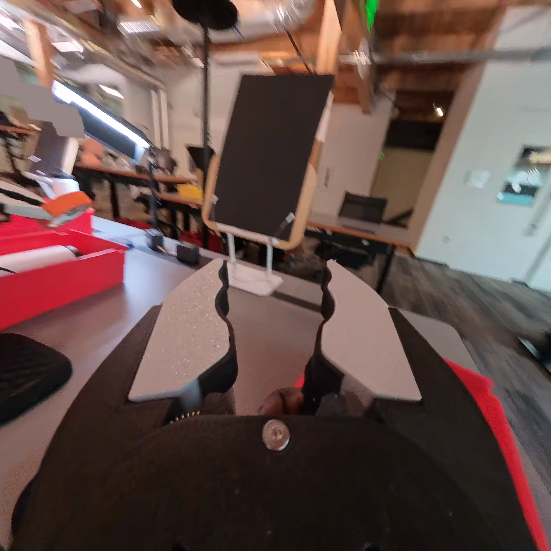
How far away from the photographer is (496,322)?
7.841 ft

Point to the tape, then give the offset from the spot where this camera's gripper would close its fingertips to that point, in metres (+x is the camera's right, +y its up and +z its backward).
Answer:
[64,207], offset (-0.386, 0.116, -0.278)

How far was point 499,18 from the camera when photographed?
10.403 feet

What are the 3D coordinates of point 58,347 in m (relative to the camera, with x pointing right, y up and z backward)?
(-0.372, -0.123, -0.396)

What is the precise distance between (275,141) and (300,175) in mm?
126

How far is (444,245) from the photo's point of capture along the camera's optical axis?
4115 mm

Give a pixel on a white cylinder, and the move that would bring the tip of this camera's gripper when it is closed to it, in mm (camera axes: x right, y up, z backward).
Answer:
(32, 258), offset (-560, 32, -389)

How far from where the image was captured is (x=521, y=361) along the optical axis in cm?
181.3

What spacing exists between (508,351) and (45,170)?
10.800ft

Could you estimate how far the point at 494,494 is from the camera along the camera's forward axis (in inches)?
1.78

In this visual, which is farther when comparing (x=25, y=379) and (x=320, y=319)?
(x=320, y=319)

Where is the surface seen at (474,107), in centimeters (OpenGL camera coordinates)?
(295.1, 249.9, -343.3)

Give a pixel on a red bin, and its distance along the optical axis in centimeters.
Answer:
[59, 277], 46.7 centimeters

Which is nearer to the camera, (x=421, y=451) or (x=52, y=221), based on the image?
(x=421, y=451)

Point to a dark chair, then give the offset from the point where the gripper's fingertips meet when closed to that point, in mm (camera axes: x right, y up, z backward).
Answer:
(362, 207), offset (922, 716, -2311)

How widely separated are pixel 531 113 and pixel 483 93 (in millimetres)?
693

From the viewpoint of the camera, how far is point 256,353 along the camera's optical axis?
456 mm

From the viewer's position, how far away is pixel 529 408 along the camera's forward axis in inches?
54.56

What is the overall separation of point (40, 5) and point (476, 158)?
6.794 metres

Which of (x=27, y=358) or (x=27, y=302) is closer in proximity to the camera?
(x=27, y=358)

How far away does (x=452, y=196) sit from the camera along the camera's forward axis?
152.09 inches
